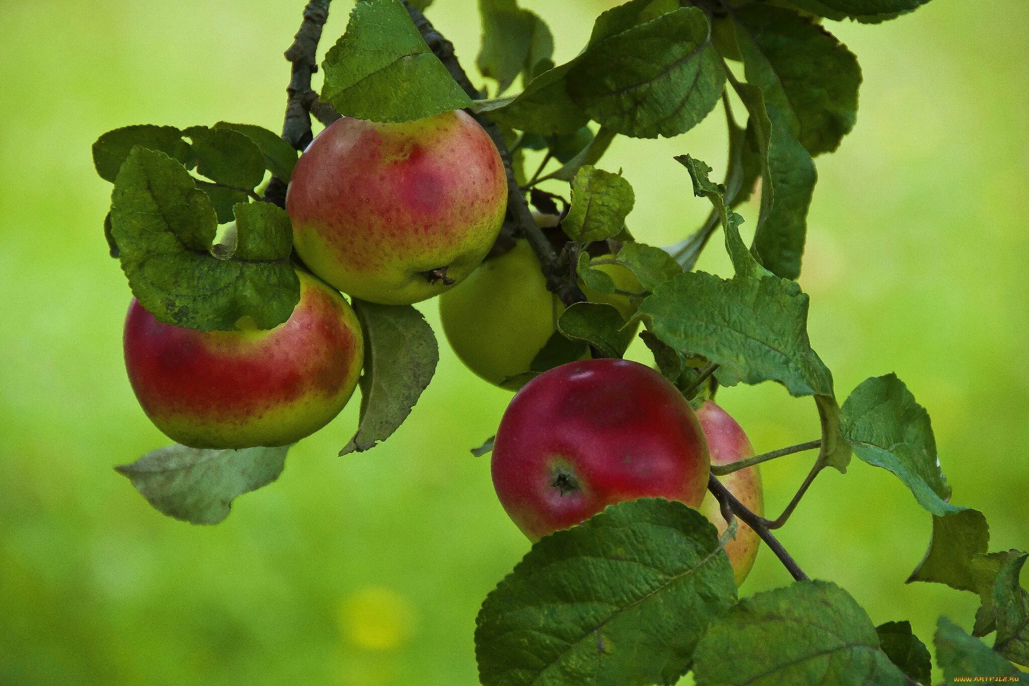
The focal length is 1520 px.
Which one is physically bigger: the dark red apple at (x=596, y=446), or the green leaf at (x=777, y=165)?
the green leaf
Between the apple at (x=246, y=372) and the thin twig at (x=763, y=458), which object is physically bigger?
the apple
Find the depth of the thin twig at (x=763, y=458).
457 mm
